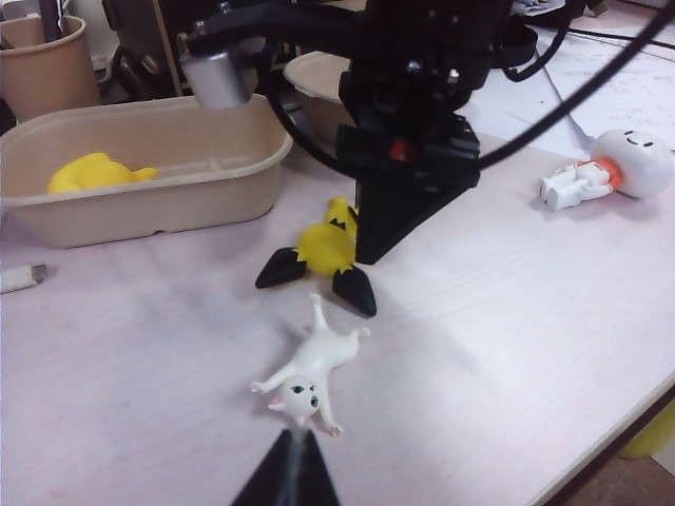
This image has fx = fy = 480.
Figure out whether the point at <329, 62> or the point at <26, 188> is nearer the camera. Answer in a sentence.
That's the point at <26, 188>.
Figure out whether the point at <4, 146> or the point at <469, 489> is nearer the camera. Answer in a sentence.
That's the point at <469, 489>.
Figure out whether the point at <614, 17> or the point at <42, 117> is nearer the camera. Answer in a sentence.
That's the point at <42, 117>.
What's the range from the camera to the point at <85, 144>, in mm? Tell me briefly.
Roughly 343 mm from the viewpoint.
